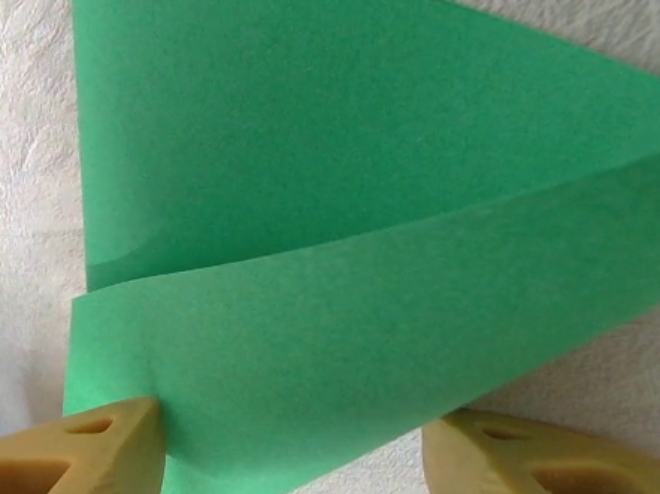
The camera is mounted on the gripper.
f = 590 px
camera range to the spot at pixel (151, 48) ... 70 mm
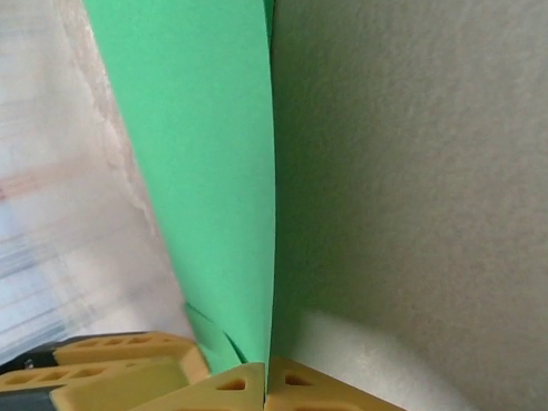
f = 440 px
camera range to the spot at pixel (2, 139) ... 422 mm
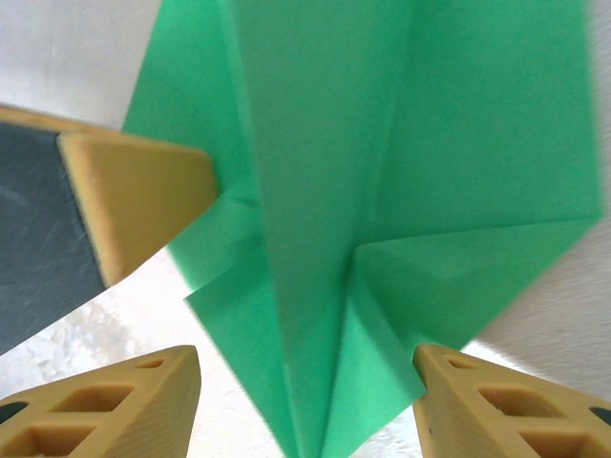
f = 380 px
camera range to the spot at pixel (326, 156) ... 81 mm
